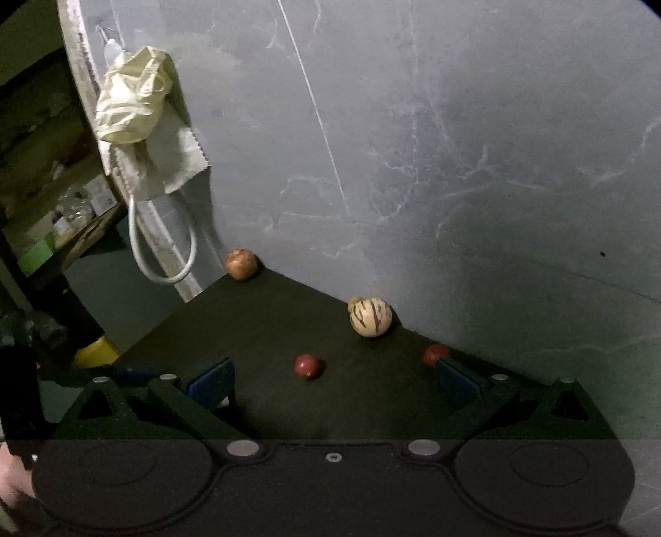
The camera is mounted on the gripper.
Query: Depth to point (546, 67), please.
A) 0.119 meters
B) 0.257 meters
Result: A
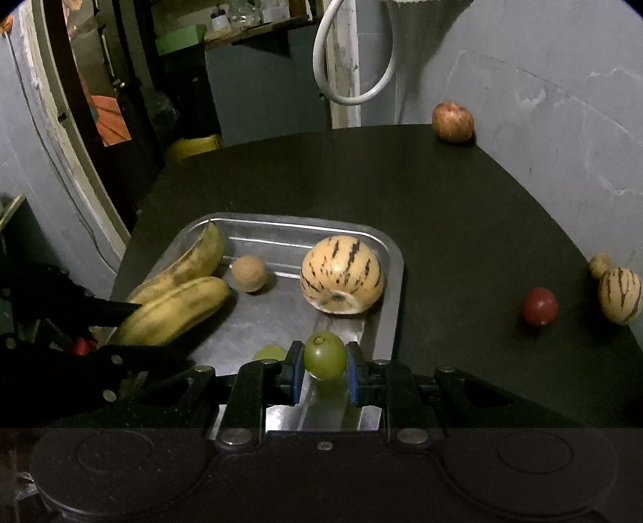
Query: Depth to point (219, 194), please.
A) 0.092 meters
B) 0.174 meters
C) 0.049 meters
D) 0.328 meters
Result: D
